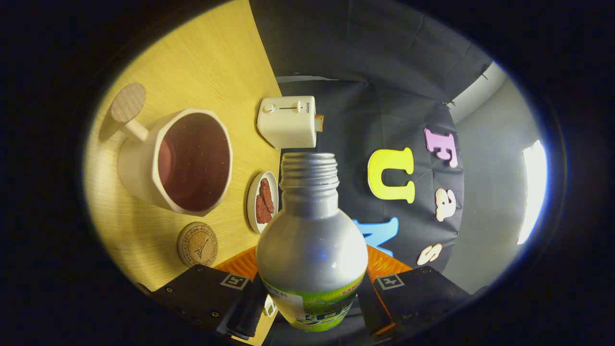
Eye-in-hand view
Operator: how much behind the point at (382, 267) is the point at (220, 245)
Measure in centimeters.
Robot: around 13.4 centimeters
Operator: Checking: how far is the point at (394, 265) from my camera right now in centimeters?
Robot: around 8.2 centimeters
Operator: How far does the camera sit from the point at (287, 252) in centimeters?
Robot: around 6.9 centimeters
